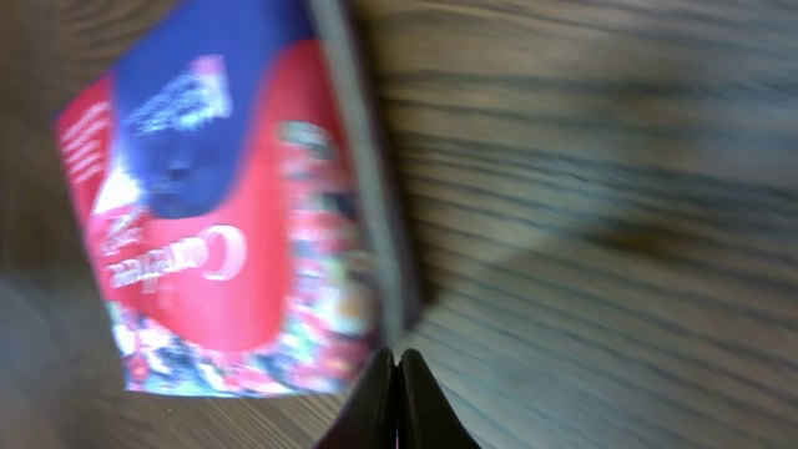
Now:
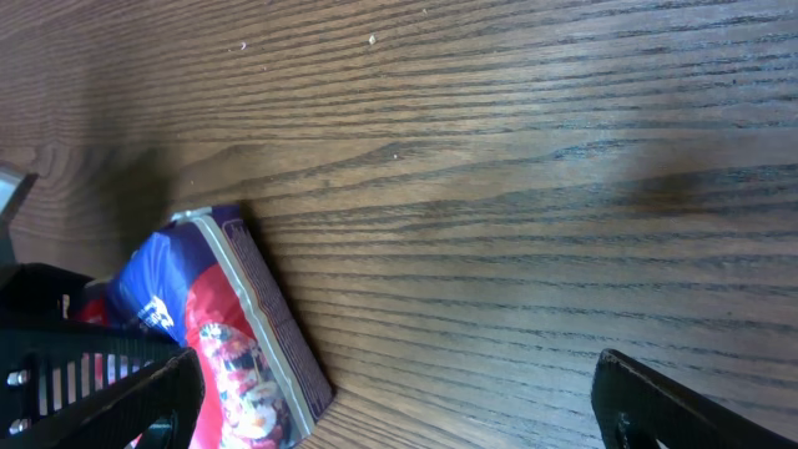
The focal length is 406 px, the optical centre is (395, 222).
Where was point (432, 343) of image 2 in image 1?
[704, 411]
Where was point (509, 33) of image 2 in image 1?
out of view
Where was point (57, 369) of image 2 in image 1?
moved
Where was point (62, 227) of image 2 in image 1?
[70, 70]
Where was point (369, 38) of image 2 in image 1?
out of view
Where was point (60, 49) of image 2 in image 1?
out of view
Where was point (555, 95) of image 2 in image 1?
out of view
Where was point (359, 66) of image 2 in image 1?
out of view
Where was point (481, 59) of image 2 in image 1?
out of view
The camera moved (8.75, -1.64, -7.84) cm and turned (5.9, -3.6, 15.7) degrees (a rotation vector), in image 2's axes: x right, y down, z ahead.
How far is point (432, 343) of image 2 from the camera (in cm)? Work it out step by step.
In image 1: (704, 411)
Lens distortion: small
Corrected for the turn = (704, 411) rotated by (-5.9, 3.6, -15.7) degrees = (813, 370)
Disparity in x = 813 − 432 = 381 px
Pixels from centre = 813 − 395 = 418 px
Depth = (focal length × move right − pixels from centre × move ahead) / disparity = (406 × 8.75 − 418 × (-7.84)) / 381 = (3552.5 − (-3277.12)) / 381 = 6829.62 / 381 = 17.9 cm
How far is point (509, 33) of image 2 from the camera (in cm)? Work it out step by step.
In image 1: out of view, so can't triangulate
Depth by eye ≈ 13.6 cm
